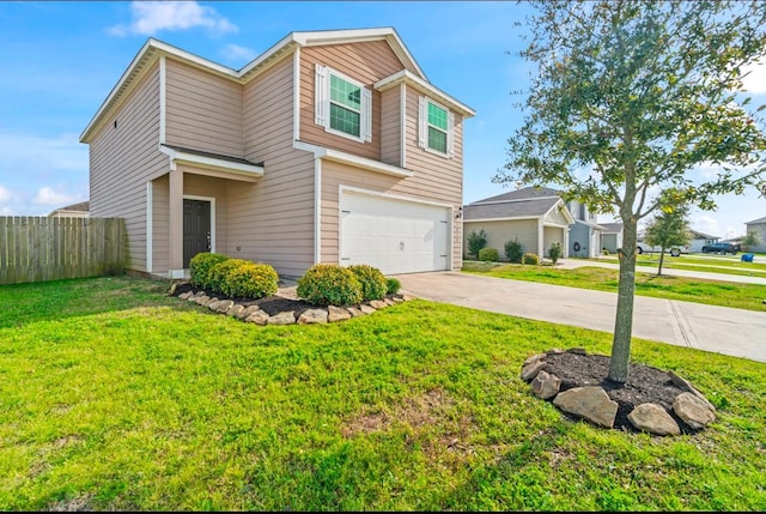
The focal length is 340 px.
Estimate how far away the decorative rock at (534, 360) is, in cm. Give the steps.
Opposite edges: (523, 362), (546, 355)
Actual span ~ 26.5 cm
Span in pixels = sqrt((546 - 523)**2 + (362 - 355)**2) = 24 px
Depth = focal length * actual span / span in pixels = 340 * 26.5 / 24 = 375.4 cm
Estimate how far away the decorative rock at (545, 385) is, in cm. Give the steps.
Opposite edges: (532, 379), (559, 392)
Actual span ~ 26.2 cm
Span in pixels = sqrt((559 - 532)**2 + (392 - 379)**2) = 30 px
Depth = focal length * actual span / span in pixels = 340 * 26.2 / 30 = 296.9 cm
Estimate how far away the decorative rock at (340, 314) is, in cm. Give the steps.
Opposite edges: (327, 316), (351, 316)
Actual span ~ 38.2 cm
Span in pixels = 351 - 327 = 24 px
Depth = focal length * actual span / span in pixels = 340 * 38.2 / 24 = 541.2 cm
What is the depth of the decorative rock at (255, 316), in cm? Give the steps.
Opposite edges: (245, 317), (267, 322)
Actual span ~ 34.1 cm
Span in pixels = sqrt((267 - 245)**2 + (322 - 317)**2) = 23 px
Depth = focal length * actual span / span in pixels = 340 * 34.1 / 23 = 504.1 cm
